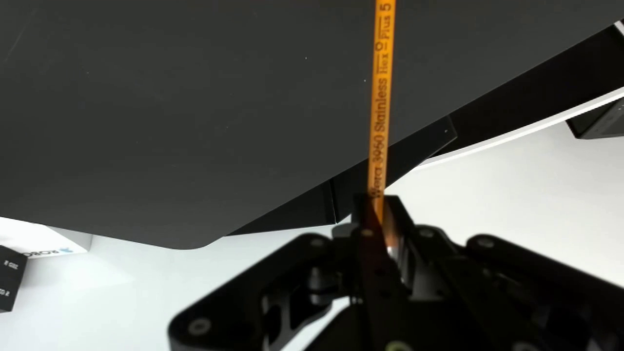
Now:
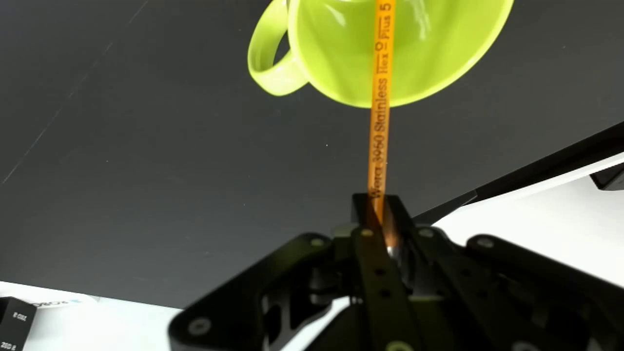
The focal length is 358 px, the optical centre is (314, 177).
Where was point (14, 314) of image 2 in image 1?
[5, 262]
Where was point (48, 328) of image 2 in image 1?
[41, 276]
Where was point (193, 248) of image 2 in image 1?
[179, 178]
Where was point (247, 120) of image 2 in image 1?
[226, 27]
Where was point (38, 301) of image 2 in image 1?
[28, 250]
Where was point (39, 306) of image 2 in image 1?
[29, 256]
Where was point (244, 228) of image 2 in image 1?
[229, 155]
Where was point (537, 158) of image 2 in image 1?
[509, 77]
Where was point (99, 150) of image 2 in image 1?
[79, 60]
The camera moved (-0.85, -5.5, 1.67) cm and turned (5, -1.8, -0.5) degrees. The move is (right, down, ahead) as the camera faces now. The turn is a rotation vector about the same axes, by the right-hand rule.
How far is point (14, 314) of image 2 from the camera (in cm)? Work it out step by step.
In image 1: (5, 262)
Lens distortion: small
Without the rotation = (5, 262) rotated by (-5, 1.8, 0.5) degrees = (16, 290)
Shift in y = 290 - 314 = -24 px
Pixels from centre = 290 - 177 = 113 px
Depth = (focal length · move down - pixels from centre · move ahead) / shift = (358 · (-5.5) - 113 · 1.67) / (-24) = (-1969 - 188.71) / (-24) = -2157.71 / (-24) = 89.9 cm
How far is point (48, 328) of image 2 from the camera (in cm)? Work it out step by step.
In image 1: (41, 276)
Lens distortion: small
Without the rotation = (41, 276) rotated by (-5, 1.8, 0.5) degrees = (50, 305)
Shift in y = 305 - 328 = -23 px
Pixels from centre = 305 - 177 = 128 px
Depth = (focal length · move down - pixels from centre · move ahead) / shift = (358 · (-5.5) - 128 · 1.67) / (-23) = (-1969 - 213.76) / (-23) = -2182.76 / (-23) = 94.9 cm
